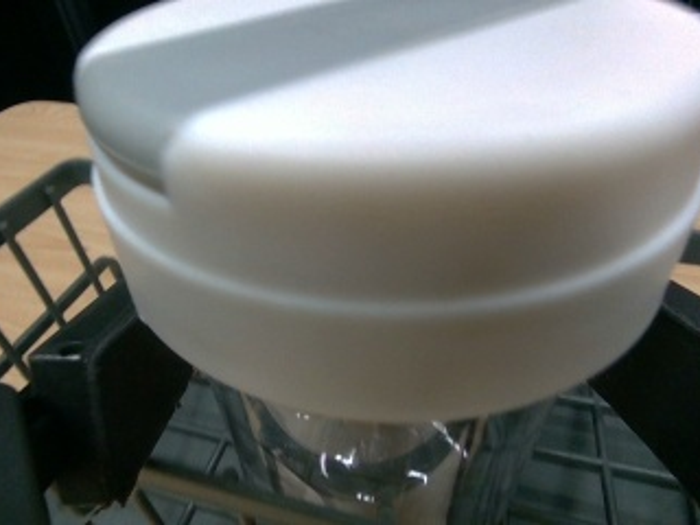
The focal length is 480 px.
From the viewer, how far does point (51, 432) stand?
60 mm

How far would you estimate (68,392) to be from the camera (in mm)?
60

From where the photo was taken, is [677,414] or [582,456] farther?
[582,456]

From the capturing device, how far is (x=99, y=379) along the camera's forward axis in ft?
0.197

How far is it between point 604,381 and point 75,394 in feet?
0.273

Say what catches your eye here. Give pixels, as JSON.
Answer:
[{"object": "wide white lid", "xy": [401, 208]}]

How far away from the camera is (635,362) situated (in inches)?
3.03

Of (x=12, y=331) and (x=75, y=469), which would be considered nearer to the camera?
(x=75, y=469)

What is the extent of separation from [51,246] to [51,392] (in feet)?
0.902

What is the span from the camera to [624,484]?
16.9cm

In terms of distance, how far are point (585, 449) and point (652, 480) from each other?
22 mm

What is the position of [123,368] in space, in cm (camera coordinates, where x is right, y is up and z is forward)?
(-3.1, -1.5, 6.5)

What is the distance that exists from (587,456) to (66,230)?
20.4cm

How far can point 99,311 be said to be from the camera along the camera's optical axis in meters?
0.068

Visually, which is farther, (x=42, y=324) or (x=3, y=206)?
(x=42, y=324)

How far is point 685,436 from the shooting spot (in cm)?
6.8

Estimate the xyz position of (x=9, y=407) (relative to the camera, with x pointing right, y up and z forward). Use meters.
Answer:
(-0.041, -0.018, 0.056)

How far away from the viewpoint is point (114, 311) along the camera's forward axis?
6.8 centimetres
